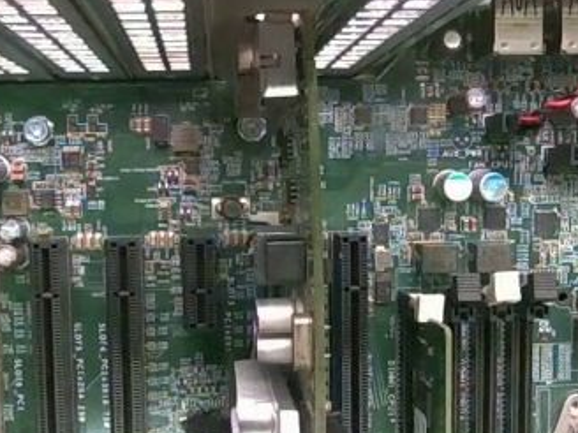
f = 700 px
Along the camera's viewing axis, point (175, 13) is 11.5 centimetres out.
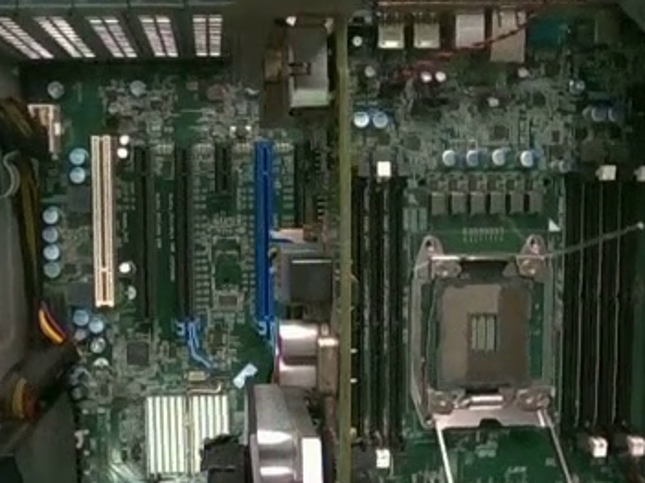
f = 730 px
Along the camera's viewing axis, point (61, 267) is 36.1 centimetres out.
